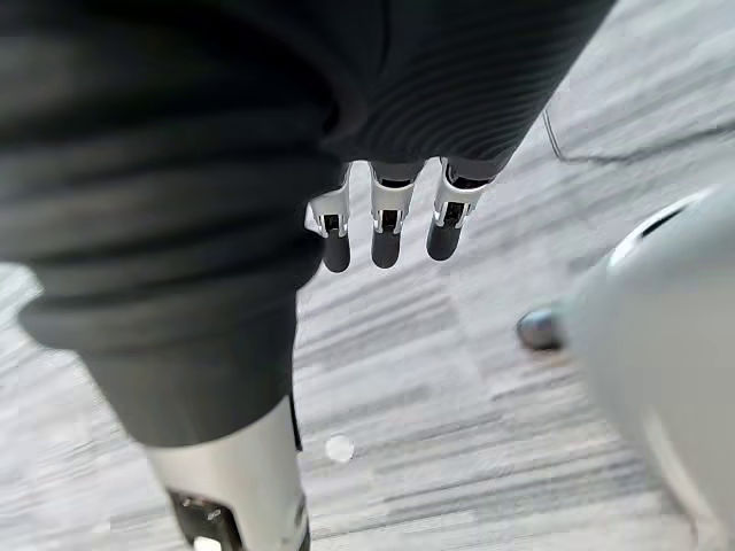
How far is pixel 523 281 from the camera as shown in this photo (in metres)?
0.523

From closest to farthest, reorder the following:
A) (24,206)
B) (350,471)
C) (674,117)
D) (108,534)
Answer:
(24,206), (674,117), (350,471), (108,534)

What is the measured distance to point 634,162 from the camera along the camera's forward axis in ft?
1.564

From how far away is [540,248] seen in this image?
20.31 inches

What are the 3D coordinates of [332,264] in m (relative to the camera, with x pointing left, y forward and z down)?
(0.012, 0.164, -0.012)

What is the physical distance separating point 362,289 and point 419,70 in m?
0.557

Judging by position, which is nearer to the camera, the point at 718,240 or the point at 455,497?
the point at 718,240

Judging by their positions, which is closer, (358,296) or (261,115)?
(261,115)

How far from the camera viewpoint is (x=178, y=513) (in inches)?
2.66

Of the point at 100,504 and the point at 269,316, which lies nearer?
the point at 269,316

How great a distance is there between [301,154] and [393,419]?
59.2 cm

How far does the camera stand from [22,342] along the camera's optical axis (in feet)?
3.312

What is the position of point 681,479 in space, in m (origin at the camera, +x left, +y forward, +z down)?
(-0.205, 0.216, 0.120)

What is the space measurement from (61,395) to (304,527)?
118.8 cm

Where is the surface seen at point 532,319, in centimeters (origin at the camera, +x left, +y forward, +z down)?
(-25.8, 51.4, 4.3)

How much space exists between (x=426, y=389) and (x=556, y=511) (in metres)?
0.243

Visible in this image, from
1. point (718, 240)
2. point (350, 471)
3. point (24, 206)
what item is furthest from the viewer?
point (350, 471)

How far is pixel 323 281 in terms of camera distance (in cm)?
64.5

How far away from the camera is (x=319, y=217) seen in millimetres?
146

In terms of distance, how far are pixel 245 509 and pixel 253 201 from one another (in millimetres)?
56

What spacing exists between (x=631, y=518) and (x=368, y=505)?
385 millimetres

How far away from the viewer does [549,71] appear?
69 mm

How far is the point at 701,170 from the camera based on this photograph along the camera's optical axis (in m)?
0.449
